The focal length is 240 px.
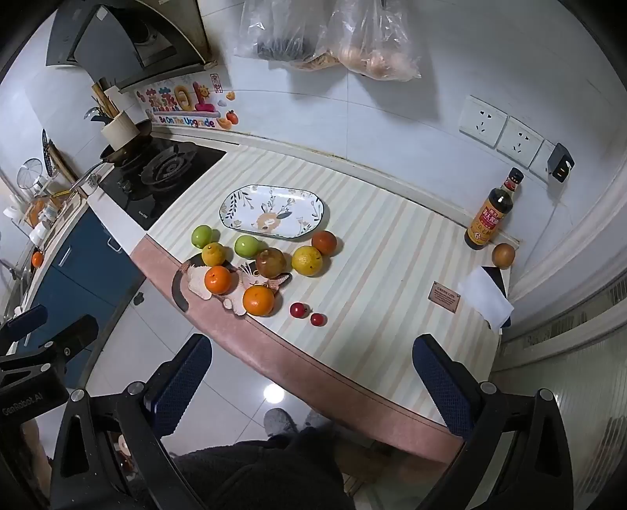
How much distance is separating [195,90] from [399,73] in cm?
75.9

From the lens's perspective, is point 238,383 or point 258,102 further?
point 238,383

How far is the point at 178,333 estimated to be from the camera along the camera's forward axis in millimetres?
1263

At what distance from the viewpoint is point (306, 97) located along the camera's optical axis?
20.30 inches

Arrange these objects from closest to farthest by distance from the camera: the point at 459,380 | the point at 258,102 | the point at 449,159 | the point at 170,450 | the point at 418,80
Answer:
the point at 459,380 → the point at 418,80 → the point at 449,159 → the point at 258,102 → the point at 170,450

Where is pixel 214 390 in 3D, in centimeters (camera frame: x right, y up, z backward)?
(-51.6, -66.2, -110.0)

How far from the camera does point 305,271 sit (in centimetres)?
49.0

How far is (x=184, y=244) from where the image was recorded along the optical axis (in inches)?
23.28

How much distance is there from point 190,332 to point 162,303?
318 millimetres

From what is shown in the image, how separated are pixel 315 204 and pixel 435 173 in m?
0.315

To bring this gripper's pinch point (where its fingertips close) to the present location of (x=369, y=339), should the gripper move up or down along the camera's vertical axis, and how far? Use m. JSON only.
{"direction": "down", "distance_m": 0.104}

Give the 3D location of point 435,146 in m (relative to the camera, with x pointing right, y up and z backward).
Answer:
(0.279, 0.272, -0.448)

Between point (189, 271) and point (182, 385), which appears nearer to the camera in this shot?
point (182, 385)

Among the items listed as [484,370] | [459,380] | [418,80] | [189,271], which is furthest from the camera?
[189,271]

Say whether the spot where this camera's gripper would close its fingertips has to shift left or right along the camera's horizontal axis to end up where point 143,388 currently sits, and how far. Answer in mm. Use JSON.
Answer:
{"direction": "left", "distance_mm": 64}

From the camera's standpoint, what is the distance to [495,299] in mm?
439

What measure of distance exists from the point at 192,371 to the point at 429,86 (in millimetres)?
550

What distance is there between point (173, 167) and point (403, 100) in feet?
2.612

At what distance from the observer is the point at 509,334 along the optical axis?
21.37 inches

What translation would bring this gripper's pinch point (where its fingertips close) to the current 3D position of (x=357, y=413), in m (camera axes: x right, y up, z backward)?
(0.084, -0.232, -0.252)

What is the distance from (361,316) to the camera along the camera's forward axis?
1.553ft

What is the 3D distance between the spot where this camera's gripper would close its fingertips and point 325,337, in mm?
344

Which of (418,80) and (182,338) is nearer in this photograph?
(418,80)

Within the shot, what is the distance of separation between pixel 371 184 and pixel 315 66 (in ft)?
1.184

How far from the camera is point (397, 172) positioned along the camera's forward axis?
576 mm

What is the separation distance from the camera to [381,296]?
49.0 cm

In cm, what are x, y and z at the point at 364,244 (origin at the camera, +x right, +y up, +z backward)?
(12.2, 5.2, -55.3)
